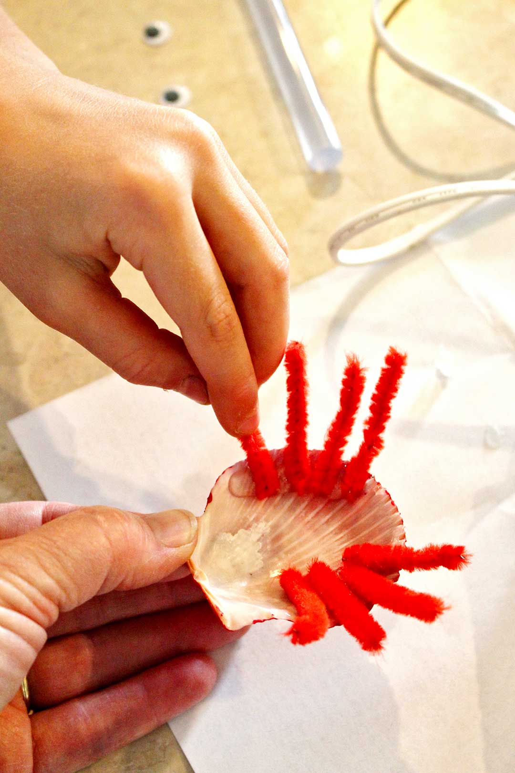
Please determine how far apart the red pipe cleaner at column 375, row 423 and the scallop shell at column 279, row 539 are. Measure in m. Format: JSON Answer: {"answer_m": 0.049}
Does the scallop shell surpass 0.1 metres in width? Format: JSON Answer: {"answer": false}
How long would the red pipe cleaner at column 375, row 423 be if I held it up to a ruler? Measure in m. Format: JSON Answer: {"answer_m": 0.050}
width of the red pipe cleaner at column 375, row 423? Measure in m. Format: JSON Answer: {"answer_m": 0.006}
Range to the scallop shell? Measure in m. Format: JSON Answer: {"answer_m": 0.351}
